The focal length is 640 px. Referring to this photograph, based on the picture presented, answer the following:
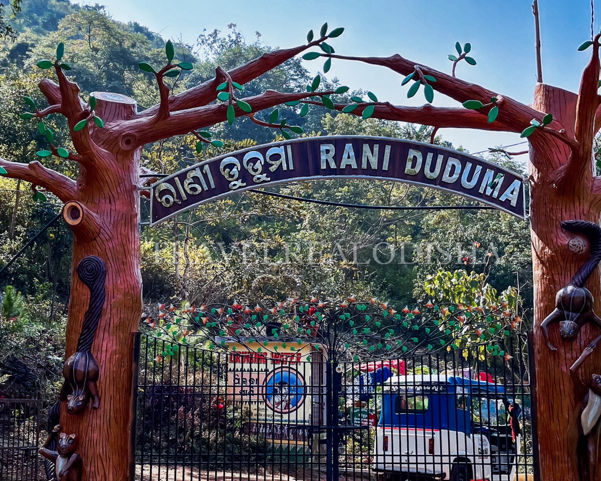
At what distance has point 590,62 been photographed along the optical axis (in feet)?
17.8

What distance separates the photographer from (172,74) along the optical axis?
5.82 m

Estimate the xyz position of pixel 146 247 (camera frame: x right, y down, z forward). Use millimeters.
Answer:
(-4697, 215, 19875)

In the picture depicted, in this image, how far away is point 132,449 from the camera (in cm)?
635

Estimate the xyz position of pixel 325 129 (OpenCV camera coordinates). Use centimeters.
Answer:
(117, -506, 2949)

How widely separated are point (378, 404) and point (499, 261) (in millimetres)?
8504

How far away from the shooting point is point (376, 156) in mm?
6783

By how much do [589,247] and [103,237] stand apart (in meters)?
4.71

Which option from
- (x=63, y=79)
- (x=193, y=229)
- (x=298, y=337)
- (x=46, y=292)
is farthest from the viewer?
(x=193, y=229)

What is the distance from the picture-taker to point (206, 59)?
4224 cm

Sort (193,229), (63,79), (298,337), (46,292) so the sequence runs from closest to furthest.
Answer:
(63,79)
(298,337)
(46,292)
(193,229)

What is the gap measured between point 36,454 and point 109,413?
121 inches

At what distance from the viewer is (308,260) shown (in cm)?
1618

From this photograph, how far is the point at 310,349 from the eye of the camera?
9.95m

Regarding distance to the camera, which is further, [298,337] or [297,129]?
[298,337]

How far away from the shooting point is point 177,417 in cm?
643

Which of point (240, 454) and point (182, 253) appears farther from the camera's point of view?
point (182, 253)

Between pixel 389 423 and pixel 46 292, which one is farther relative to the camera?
pixel 46 292

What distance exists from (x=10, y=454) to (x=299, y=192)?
39.7ft

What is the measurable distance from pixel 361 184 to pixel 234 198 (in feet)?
22.2

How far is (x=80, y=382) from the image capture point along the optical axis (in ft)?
19.9

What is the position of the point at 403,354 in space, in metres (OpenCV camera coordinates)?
(1.11, 1.23, 6.89)

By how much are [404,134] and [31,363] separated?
683 inches
